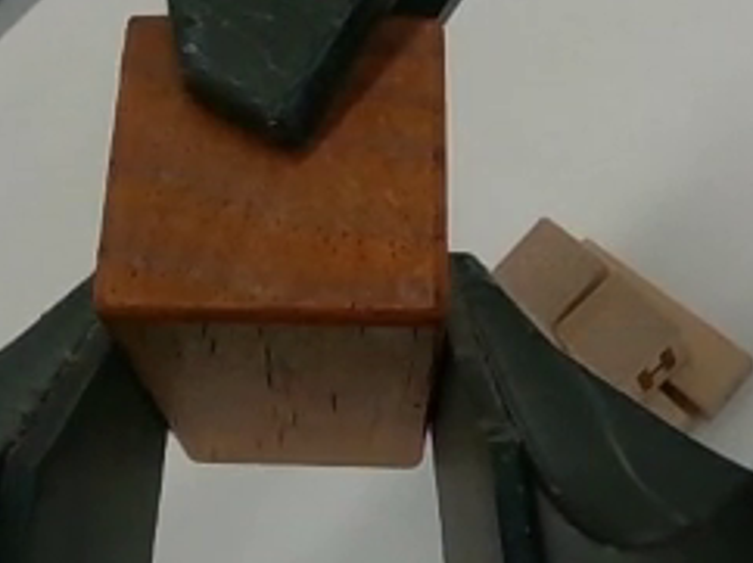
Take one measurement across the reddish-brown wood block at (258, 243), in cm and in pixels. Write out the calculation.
Physical span ≈ 3.0 cm
Opposite edges: (101, 242), (446, 246)
Span in the image = √((446 − 101)² + (246 − 242)²) = 345 px
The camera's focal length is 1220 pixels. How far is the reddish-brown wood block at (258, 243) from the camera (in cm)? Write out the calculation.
Depth = focal length × physical span ÷ span in the image = 1220 × 3.0 ÷ 345 = 10.6 cm
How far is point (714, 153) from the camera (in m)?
0.464
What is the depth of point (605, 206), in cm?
47.0
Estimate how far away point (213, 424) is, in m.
0.135
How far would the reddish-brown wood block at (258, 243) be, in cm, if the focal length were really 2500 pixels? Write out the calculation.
Depth = focal length × physical span ÷ span in the image = 2500 × 3.0 ÷ 345 = 21.7 cm
